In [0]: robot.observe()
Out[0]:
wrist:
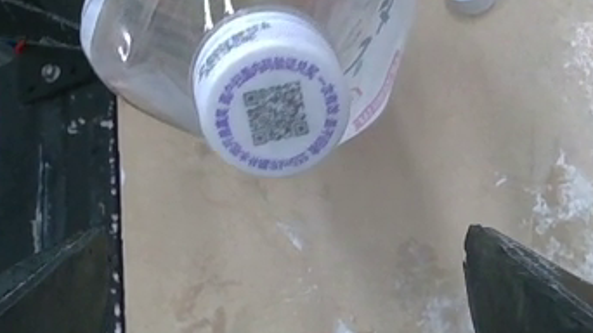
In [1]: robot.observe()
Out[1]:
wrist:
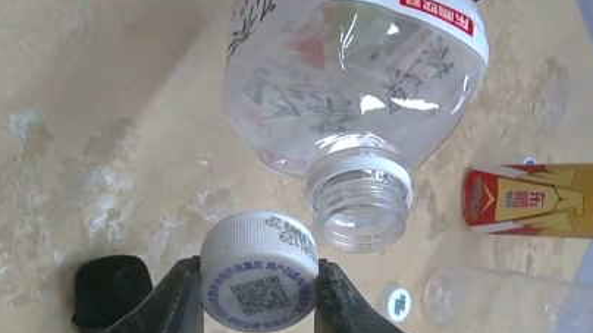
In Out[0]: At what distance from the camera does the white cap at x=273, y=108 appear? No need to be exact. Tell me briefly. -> Depth: 126 millimetres.
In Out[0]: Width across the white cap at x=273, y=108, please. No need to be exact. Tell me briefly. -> Roughly 28 millimetres.
